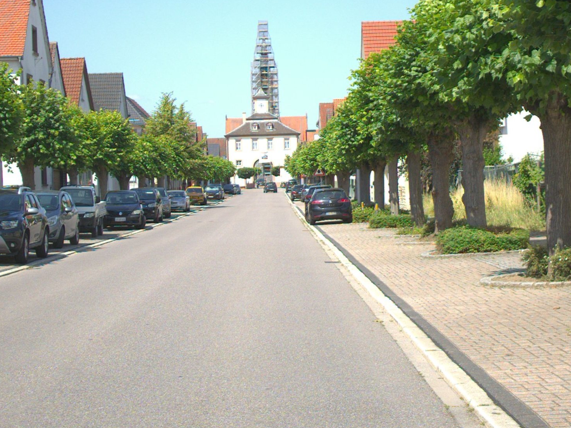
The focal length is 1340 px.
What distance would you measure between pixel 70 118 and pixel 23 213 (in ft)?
45.6

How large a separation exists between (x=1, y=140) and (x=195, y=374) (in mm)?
23360

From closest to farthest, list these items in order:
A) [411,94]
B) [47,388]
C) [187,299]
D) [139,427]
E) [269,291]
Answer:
[139,427]
[47,388]
[187,299]
[269,291]
[411,94]

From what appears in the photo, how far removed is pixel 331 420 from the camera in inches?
342

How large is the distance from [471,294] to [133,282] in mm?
5977

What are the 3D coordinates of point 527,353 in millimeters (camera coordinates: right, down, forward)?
(2081, 1194, 11524)

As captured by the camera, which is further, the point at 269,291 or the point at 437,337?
the point at 269,291

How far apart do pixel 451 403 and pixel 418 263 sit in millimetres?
15088

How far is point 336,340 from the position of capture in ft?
43.1

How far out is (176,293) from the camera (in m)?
18.6

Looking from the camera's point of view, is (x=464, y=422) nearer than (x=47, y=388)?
Yes

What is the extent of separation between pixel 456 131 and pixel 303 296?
1344 centimetres

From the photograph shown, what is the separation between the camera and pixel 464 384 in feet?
33.4

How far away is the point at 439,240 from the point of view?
3120 cm

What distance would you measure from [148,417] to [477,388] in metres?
2.58

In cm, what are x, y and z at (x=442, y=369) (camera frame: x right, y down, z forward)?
(131, 129, 1114)

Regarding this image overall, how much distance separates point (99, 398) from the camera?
369 inches

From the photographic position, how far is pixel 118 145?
5916cm

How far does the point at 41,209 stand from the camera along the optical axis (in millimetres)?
29592

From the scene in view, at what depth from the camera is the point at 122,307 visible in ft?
54.5

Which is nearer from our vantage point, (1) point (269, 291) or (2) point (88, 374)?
(2) point (88, 374)

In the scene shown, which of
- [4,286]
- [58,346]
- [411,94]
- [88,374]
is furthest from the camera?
[411,94]

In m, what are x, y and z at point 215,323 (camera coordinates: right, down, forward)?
(-0.76, 1.18, 14.52)
